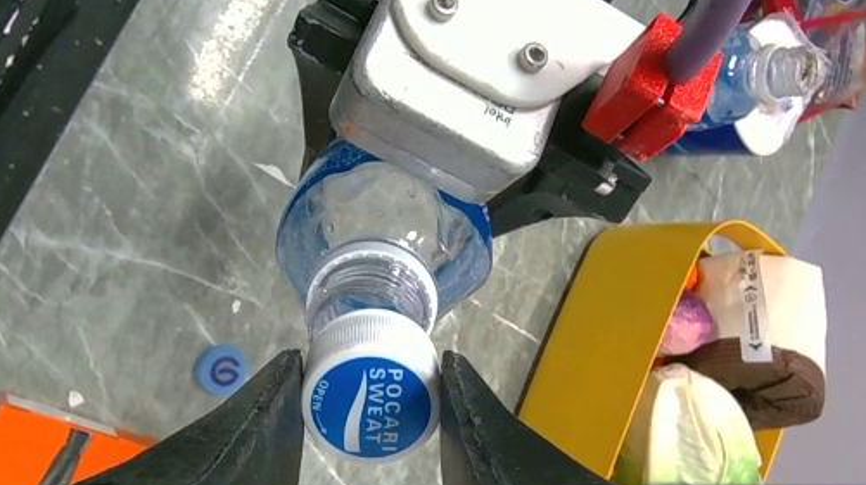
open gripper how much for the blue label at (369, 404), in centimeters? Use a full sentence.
In reality, the blue label at (369, 404) is 2.3 centimeters wide.
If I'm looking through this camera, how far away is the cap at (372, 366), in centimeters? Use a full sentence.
Relative to the camera, the cap at (372, 366) sits at a depth of 13.4 centimeters.
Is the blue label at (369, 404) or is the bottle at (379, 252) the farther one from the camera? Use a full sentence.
Comparing how far the blue label at (369, 404) and the bottle at (379, 252) are from the camera, the farther is the bottle.
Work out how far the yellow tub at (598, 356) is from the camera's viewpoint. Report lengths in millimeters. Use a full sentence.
Measured from the camera, the yellow tub at (598, 356) is 518 millimeters away.
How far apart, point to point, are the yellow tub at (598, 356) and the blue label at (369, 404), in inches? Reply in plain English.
Straight-line distance, the yellow tub at (598, 356) to the blue label at (369, 404): 16.4 inches.
